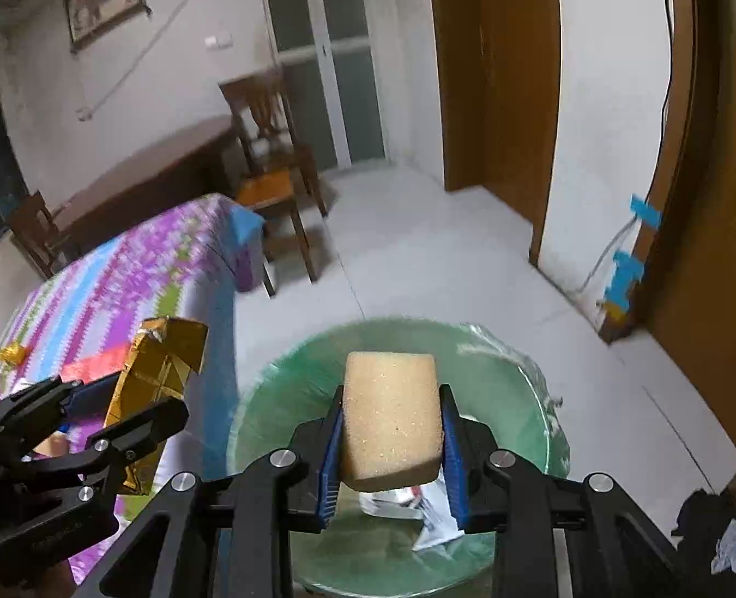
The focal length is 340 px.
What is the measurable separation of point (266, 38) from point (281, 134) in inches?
27.31

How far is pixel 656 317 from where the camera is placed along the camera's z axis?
0.891 m

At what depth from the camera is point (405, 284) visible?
56.43 inches

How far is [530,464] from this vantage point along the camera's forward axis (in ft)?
0.223

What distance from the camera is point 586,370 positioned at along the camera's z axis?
958 millimetres

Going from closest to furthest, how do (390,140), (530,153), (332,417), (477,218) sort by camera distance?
1. (332,417)
2. (530,153)
3. (477,218)
4. (390,140)

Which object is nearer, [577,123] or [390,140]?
[577,123]

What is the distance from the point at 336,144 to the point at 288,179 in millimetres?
1009

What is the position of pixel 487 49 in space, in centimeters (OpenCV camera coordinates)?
(57.0, -127.3, 126.2)

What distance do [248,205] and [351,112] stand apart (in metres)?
1.293

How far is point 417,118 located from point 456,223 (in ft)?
2.778

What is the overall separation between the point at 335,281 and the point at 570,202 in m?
1.048

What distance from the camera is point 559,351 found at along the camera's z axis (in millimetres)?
1042

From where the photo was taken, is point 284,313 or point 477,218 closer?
point 284,313

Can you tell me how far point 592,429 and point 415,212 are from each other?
1.446 metres

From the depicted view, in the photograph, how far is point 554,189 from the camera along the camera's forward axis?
41.42 inches

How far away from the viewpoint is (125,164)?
1397mm

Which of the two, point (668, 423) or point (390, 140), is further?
point (390, 140)

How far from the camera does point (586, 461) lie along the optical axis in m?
0.745

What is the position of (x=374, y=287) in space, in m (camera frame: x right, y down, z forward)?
(0.027, -0.050, 1.453)

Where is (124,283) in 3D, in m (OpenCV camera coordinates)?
(-0.397, -0.028, 0.438)

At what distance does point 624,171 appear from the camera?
0.702m

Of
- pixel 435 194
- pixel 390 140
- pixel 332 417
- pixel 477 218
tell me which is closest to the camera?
pixel 332 417
